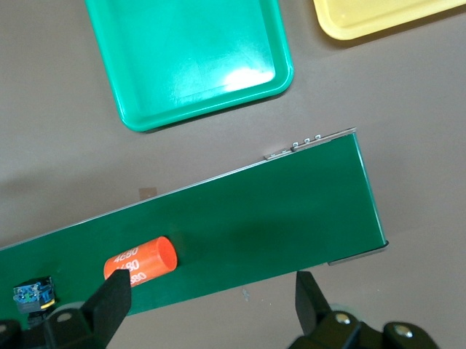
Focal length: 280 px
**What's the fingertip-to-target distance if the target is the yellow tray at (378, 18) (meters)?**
0.387 meters.

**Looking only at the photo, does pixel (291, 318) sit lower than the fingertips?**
Yes.

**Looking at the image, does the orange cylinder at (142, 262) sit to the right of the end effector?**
No.

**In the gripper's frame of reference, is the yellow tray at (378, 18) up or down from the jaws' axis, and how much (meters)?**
0.240 meters up.

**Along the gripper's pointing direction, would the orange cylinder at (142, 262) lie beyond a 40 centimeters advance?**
No.

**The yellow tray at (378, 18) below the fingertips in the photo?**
No.

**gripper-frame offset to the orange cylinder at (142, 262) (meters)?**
0.104 meters to the left, 0.071 meters down and 0.183 meters forward.

